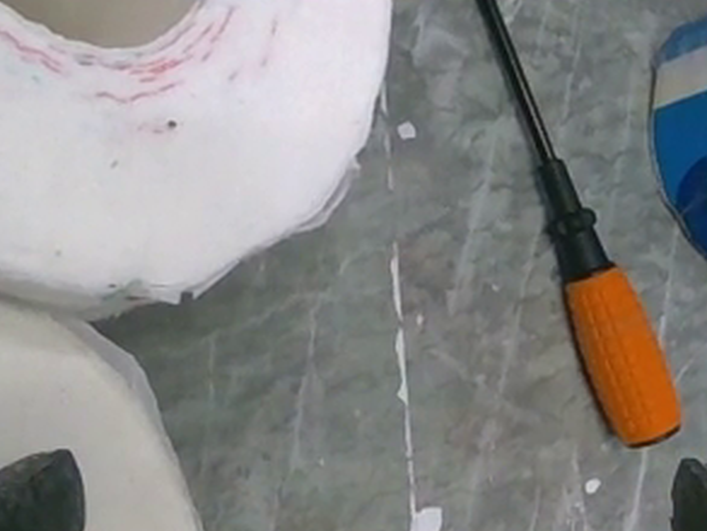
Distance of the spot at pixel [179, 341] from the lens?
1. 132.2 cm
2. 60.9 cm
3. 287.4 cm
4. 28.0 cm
4
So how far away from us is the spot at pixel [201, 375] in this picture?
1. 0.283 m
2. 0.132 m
1
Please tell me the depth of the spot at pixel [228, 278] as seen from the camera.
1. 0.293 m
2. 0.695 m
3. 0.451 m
1
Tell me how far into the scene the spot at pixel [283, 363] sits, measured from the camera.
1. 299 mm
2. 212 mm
1
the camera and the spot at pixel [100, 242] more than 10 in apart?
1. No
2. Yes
1
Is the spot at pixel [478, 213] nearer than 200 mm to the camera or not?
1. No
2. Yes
1
